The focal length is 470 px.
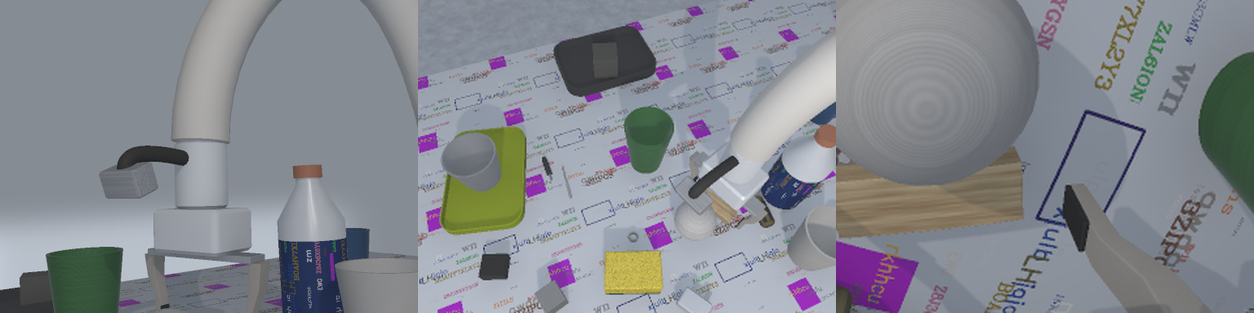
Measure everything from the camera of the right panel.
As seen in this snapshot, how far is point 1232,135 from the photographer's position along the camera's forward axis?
17.4cm

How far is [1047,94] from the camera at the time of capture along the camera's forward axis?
178 mm

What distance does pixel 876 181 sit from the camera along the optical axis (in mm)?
160

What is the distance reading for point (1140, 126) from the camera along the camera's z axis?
0.196m

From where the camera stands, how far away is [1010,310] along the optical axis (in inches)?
8.81

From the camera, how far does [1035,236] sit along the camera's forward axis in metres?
0.206
